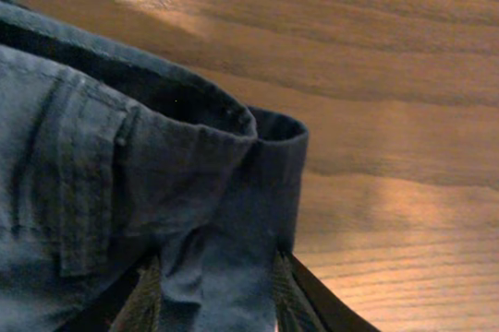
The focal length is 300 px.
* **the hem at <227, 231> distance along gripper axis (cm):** 0.9
